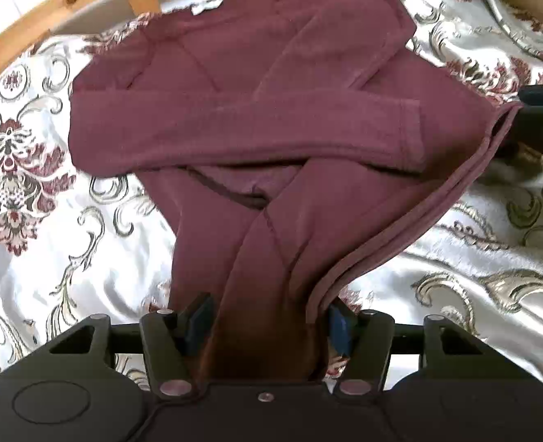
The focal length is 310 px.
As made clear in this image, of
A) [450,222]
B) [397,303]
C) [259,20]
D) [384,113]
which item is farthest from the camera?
[259,20]

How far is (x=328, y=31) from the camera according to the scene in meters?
0.302

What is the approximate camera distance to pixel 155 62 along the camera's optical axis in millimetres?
335

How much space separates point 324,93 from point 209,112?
0.346 feet

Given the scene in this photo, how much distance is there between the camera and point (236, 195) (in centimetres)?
23.8

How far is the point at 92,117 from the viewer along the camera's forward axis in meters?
0.298

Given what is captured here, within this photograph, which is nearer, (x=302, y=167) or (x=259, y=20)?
(x=302, y=167)

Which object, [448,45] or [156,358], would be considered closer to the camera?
[156,358]

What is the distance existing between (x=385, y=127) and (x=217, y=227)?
0.153m

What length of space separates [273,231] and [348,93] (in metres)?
0.151

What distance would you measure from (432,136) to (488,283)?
0.450 ft

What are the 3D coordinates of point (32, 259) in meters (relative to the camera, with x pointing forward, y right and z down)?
(0.227, -0.229, 0.036)

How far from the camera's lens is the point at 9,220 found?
0.232 meters

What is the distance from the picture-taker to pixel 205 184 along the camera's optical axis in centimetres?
24.7

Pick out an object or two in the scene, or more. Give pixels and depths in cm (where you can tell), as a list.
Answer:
- patterned bedspread (18, 206): 24.7 cm
- shirt (246, 107): 26.1 cm
- wooden bed rail (38, 21)

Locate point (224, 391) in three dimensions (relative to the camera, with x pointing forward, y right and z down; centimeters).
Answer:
(5.9, -1.0, 3.7)

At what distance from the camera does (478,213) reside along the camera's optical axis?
196 mm

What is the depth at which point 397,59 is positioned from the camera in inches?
11.36
